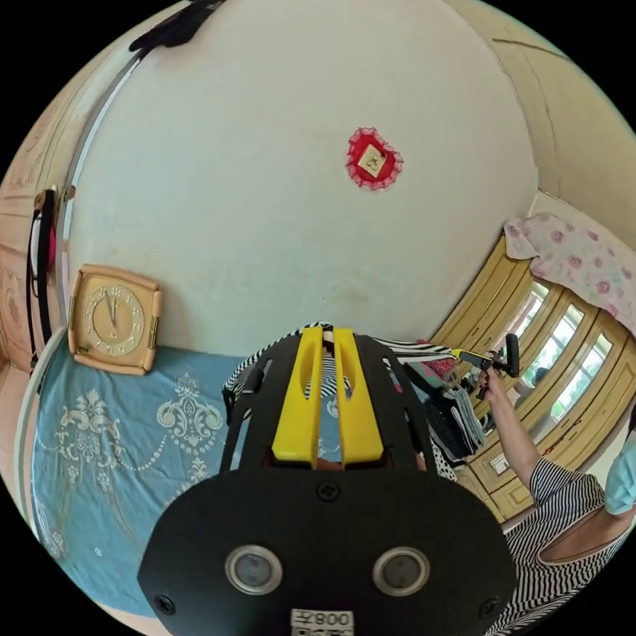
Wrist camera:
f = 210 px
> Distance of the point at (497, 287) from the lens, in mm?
Roughly 1353 mm.
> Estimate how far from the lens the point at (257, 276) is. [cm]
79.7 cm from the camera.
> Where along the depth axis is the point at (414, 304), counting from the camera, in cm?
Close to 138.0 cm.
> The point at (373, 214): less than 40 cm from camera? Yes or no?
No
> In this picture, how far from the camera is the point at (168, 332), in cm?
The camera is 73.7 cm from the point at (168, 332).
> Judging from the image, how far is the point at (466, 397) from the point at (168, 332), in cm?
Roughly 161.5 cm in a straight line.
